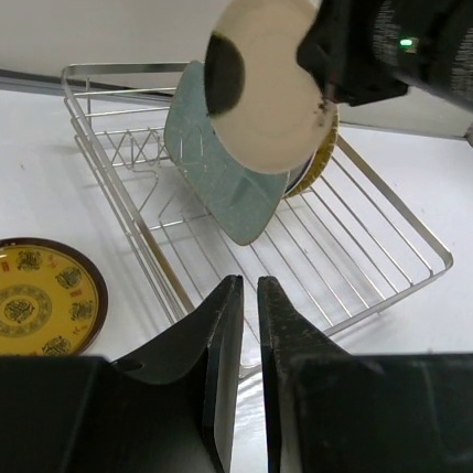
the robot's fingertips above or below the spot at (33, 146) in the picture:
below
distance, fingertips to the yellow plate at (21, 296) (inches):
13.3
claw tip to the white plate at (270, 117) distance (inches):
10.0
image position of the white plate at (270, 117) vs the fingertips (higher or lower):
higher
